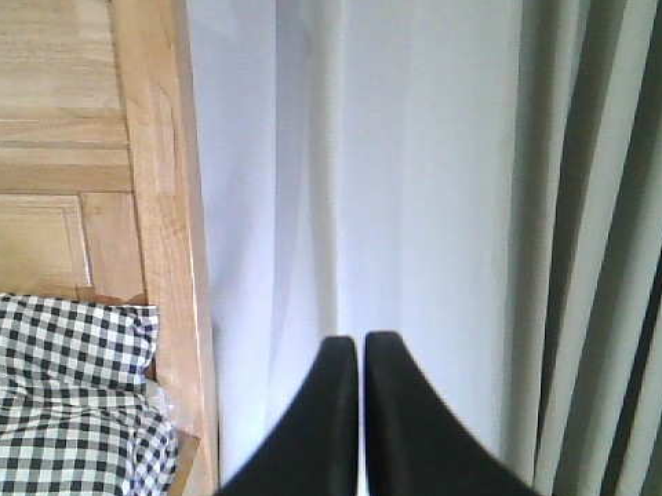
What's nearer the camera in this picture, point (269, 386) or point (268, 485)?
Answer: point (268, 485)
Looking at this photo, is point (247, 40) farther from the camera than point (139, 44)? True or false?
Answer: true
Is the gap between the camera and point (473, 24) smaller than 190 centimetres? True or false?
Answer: true
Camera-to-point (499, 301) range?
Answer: ~91.1 centimetres
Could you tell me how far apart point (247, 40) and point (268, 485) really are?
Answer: ~82.5 centimetres
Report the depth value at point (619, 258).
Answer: ~102.9 centimetres
